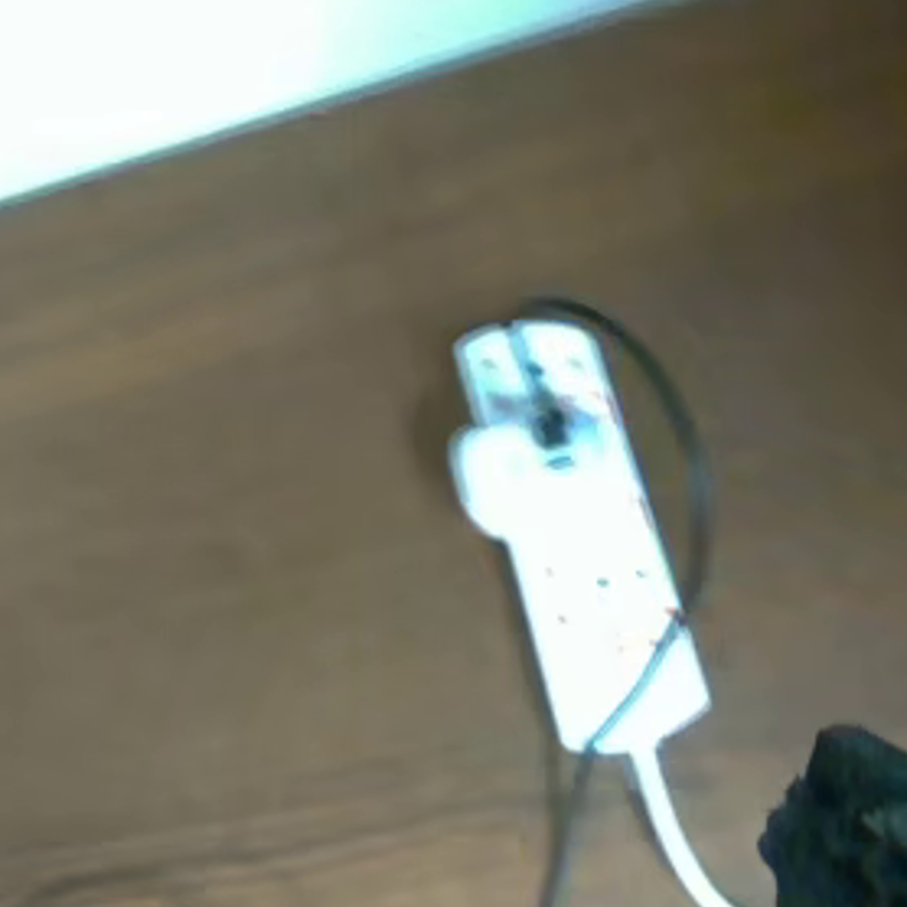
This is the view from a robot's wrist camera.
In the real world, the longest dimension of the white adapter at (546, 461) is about 0.212 metres.
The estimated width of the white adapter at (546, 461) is 0.069 metres.
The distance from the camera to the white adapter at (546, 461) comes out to 0.483 metres.
